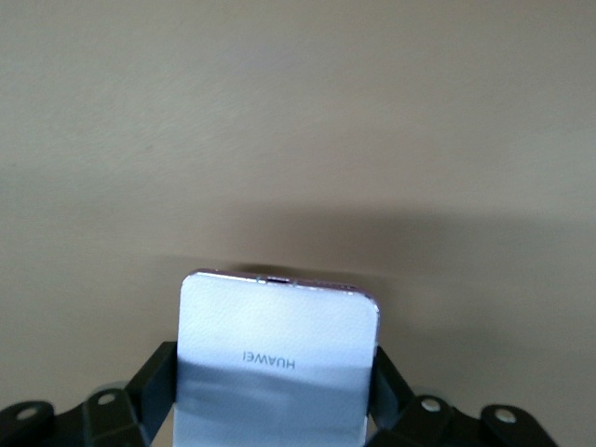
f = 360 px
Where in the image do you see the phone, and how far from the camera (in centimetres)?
(277, 364), 13.2 cm

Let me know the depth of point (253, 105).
approximately 16.6 cm

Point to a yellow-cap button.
no yellow-cap button visible

